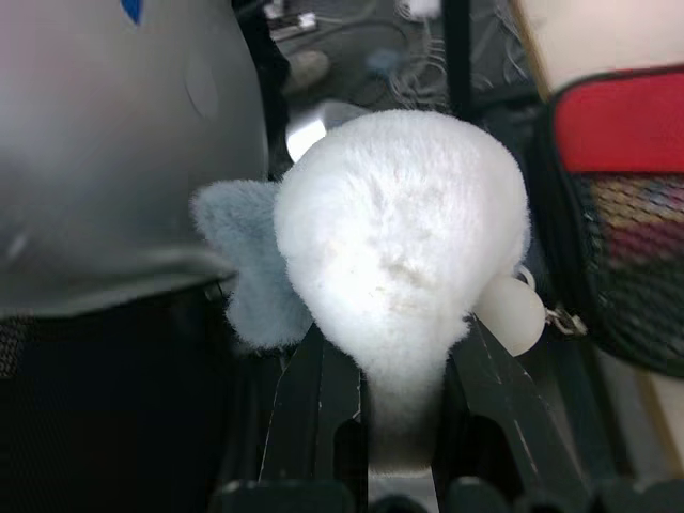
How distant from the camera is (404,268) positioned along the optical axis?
0.211 feet

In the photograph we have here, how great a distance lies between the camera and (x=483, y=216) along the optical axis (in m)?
0.070

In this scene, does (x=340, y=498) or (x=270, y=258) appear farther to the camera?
(x=270, y=258)

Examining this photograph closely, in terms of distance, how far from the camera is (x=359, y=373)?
6.4cm

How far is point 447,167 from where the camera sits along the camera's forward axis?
2.74 inches

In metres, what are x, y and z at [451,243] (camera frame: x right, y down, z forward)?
(0.018, -0.002, 0.066)

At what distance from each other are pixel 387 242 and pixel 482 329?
0.88 inches

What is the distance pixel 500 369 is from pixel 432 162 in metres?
0.034

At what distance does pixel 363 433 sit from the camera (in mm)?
62

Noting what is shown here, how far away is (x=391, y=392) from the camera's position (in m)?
0.066

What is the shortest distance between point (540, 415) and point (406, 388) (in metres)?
0.019

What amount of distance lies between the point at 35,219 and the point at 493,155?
137mm

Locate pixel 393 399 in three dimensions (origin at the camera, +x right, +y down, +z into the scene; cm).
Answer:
(0.9, 2.2, 6.6)

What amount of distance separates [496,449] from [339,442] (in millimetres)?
22

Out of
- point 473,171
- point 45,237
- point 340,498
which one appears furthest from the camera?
point 45,237

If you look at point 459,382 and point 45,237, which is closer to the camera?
point 459,382

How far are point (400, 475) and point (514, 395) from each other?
0.026 m

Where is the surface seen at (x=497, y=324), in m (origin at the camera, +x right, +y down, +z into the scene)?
(0.030, 0.013, 0.079)

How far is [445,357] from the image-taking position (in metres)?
0.065

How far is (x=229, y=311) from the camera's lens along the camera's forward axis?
92 mm

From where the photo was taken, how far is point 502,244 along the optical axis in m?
0.074

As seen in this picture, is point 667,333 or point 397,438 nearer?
point 397,438

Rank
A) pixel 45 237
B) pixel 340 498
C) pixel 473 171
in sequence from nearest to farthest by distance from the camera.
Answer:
pixel 340 498
pixel 473 171
pixel 45 237
